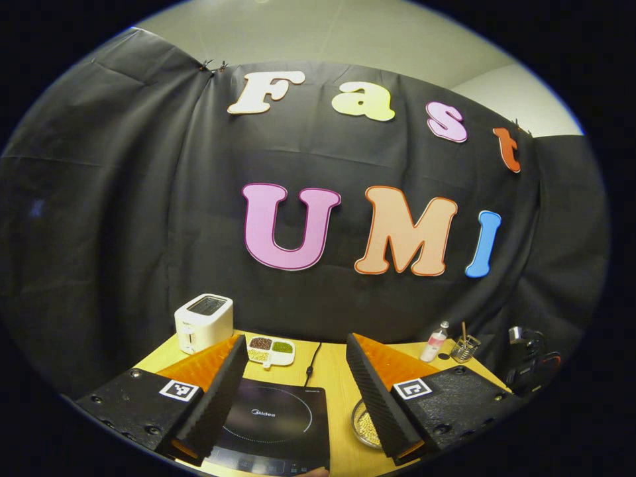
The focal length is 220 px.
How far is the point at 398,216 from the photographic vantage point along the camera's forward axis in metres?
0.624

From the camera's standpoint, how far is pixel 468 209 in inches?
24.92

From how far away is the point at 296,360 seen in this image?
1.834ft

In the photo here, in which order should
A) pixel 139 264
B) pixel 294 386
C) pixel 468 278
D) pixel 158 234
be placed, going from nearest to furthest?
pixel 294 386
pixel 139 264
pixel 158 234
pixel 468 278

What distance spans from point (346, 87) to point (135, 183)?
34.13 inches

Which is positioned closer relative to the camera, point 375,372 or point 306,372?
point 375,372

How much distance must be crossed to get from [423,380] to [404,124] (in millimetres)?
813

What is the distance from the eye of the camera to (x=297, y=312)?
26.82 inches

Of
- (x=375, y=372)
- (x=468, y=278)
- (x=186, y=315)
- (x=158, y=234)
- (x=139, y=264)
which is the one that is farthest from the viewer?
(x=468, y=278)

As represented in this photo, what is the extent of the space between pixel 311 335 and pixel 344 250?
1.236ft

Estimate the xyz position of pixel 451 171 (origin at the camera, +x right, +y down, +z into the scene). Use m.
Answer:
(0.486, -0.270, 0.619)

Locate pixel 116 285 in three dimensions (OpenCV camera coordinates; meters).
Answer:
(-0.627, 0.166, 0.422)

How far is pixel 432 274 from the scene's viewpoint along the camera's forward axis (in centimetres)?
66.6

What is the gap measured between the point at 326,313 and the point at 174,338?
1.721 feet

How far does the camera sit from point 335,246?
650mm

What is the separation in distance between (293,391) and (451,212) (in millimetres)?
769

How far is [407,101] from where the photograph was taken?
614 mm

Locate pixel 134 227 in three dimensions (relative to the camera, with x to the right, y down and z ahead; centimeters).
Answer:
(-58.6, -4.5, 49.5)

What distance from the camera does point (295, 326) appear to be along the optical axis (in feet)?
2.264

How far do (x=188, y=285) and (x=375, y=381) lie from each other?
770 mm

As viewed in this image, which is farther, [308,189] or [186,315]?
[308,189]

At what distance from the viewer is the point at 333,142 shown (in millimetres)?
628

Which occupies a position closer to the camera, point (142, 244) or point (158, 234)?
point (142, 244)
